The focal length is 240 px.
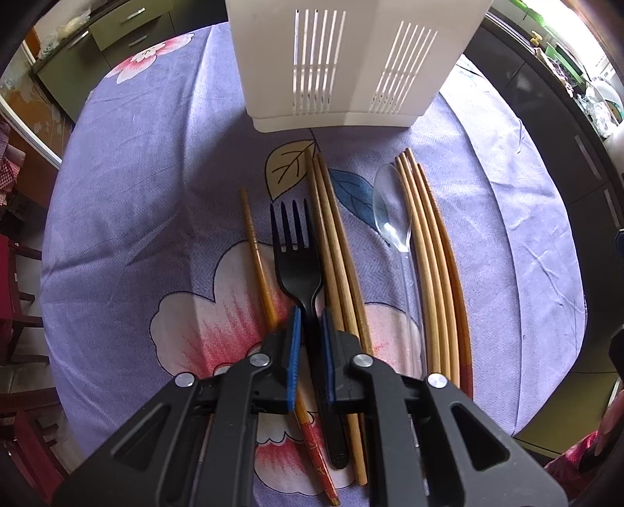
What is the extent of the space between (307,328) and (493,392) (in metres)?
0.160

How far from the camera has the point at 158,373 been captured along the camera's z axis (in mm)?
115

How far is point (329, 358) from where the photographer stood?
0.272ft

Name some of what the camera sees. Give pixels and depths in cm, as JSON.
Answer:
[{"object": "purple flowered tablecloth", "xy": [129, 187], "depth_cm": 14.2}]

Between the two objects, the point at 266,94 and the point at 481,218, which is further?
the point at 481,218

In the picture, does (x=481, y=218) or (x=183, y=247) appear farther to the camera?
(x=481, y=218)

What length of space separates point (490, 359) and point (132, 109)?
1.304 feet

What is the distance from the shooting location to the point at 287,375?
0.075 meters

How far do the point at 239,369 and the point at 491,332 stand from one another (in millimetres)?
173

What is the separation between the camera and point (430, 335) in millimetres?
130

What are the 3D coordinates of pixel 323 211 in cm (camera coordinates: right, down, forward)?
(0.8, -2.7, 14.4)

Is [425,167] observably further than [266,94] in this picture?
Yes

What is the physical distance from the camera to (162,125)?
15.8cm

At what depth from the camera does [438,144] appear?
168mm

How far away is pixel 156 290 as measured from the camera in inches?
5.02

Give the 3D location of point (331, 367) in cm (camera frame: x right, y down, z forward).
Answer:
(0.8, 4.0, 7.9)

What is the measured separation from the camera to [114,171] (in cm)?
14.5

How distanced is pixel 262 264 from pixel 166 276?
6.3 cm
